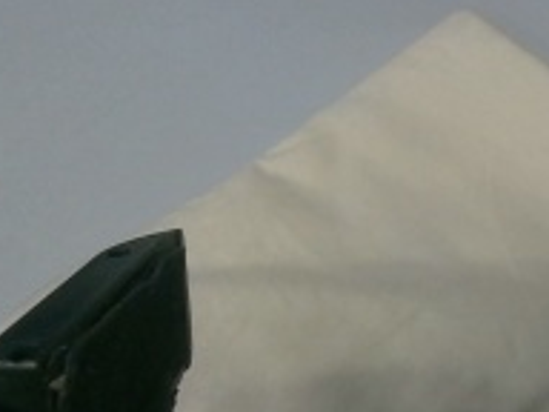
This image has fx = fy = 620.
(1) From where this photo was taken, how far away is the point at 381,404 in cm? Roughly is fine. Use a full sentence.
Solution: By my estimate, the point at 381,404 is 18 cm from the camera.
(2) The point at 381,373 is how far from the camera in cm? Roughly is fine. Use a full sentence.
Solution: From the viewpoint of this photo, the point at 381,373 is 19 cm away.
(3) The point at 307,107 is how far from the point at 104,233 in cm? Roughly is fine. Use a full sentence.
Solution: Going straight from the point at 104,233 to the point at 307,107 covers 9 cm.
